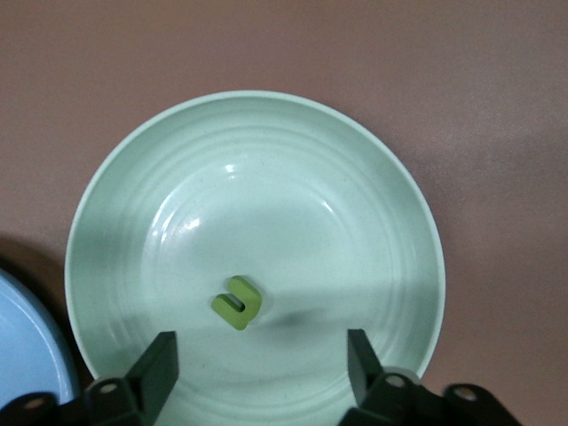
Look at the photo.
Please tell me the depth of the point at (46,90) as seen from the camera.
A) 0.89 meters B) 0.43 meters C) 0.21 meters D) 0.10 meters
C)
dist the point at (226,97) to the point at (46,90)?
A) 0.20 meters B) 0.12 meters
B)
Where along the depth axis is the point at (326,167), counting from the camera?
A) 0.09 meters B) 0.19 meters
B)
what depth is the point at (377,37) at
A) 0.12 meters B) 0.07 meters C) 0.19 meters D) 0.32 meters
C)
